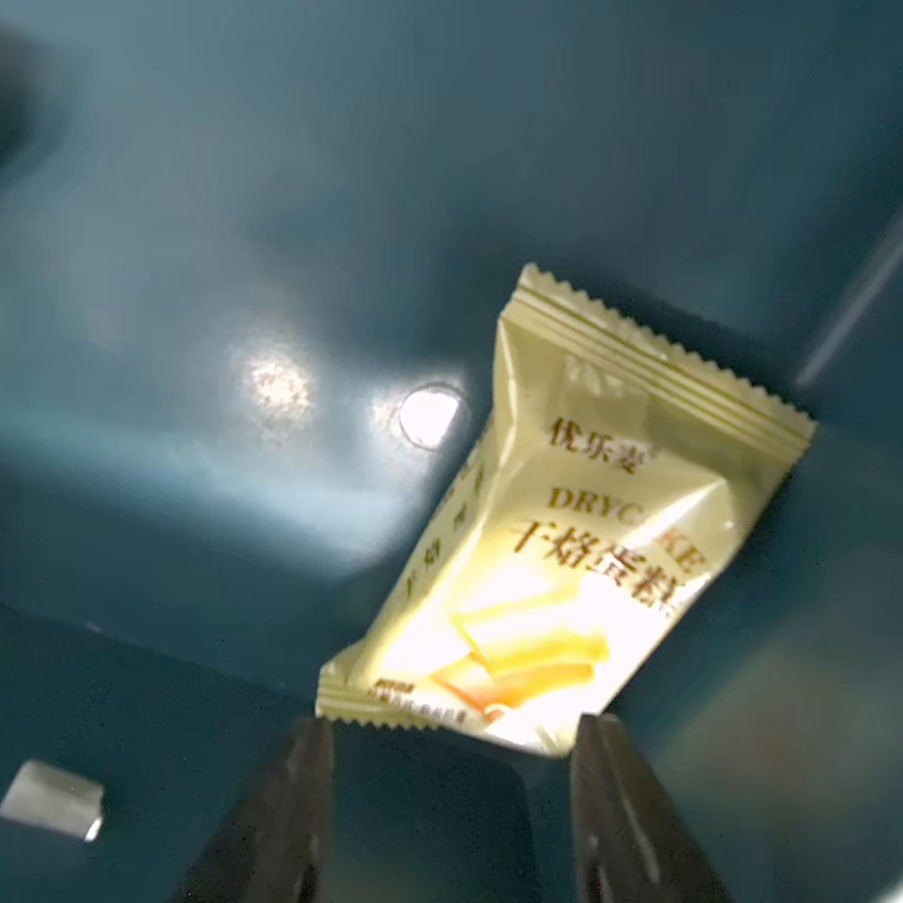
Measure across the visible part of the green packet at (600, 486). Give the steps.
Actual size: about 7.4 cm
Endpoints: (475, 734), (673, 343)
Size in pixels = sqrt((673 - 475)^2 + (734 - 343)^2) = 438 px
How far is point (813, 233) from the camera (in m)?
0.108
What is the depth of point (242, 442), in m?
0.118
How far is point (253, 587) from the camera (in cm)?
13.0
